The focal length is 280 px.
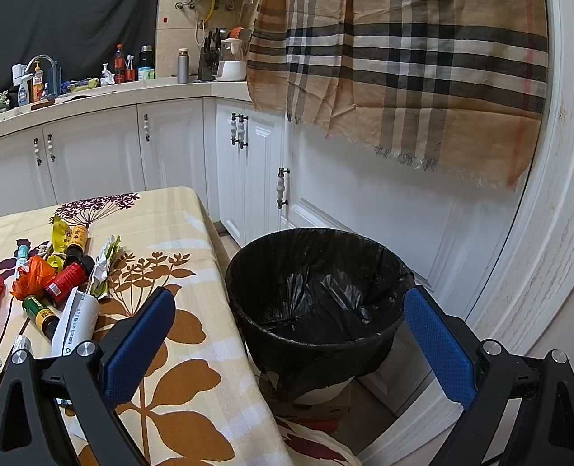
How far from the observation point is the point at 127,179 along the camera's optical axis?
108.0 cm

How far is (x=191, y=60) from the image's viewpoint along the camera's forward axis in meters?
1.385

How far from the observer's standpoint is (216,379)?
179mm

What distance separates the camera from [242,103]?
89.8 cm

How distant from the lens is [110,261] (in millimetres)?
264

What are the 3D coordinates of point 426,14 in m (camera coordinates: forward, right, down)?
(0.252, 0.189, -0.289)

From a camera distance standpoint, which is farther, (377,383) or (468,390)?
(377,383)

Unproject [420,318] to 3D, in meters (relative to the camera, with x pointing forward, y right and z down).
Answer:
(0.098, 0.053, 0.035)

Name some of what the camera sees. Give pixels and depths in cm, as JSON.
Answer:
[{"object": "plaid cloth", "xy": [402, 47], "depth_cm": 30.5}, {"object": "black-lined trash bin", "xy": [317, 304], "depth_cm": 48.5}]

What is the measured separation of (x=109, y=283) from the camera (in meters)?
0.248

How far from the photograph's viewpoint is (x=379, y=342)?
31.1 cm

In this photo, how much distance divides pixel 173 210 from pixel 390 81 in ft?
1.232

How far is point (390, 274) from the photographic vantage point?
445 millimetres

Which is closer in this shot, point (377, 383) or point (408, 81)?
point (408, 81)

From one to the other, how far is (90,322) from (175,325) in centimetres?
7.8

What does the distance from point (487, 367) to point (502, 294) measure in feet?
0.934

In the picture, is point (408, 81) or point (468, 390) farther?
point (408, 81)

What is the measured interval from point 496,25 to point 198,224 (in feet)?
1.542
